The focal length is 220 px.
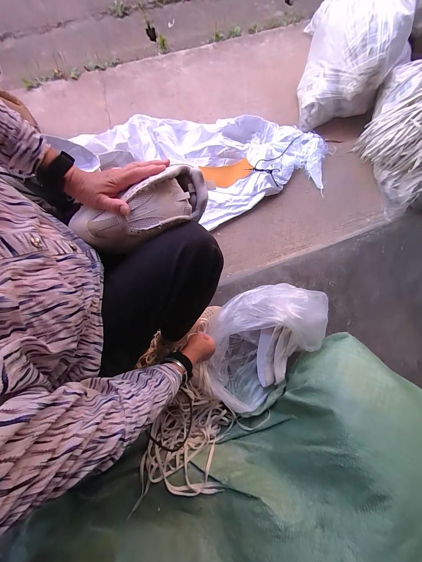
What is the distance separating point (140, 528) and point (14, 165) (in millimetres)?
815

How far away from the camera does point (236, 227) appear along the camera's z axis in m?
0.83

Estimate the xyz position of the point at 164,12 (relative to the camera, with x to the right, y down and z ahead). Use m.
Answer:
(-0.261, -1.514, 1.223)

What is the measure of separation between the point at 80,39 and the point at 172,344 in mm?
1617

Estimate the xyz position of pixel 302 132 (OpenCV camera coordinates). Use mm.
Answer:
(398, -644, 939)

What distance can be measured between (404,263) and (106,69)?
156.0cm

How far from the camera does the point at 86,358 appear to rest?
337mm

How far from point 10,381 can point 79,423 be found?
0.10m

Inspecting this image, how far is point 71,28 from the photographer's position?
3.787ft

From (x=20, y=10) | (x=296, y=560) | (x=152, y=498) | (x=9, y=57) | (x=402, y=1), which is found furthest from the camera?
(x=20, y=10)

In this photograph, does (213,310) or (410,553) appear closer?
(410,553)

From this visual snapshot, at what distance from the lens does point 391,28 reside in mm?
774

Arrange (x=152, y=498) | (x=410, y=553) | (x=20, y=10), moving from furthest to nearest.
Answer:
(x=20, y=10) > (x=152, y=498) > (x=410, y=553)

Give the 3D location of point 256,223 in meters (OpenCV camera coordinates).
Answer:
(0.178, -0.222, 0.840)

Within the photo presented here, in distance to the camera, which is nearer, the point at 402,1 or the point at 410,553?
the point at 410,553

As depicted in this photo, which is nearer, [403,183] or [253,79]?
[403,183]

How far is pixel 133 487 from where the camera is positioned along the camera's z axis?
535 mm

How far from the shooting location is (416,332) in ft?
2.52

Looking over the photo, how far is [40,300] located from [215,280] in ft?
0.84

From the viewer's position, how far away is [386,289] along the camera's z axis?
799 millimetres

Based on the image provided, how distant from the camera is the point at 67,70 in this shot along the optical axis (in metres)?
1.04

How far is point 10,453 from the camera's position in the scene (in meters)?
0.17

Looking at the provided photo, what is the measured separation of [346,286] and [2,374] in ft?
2.98
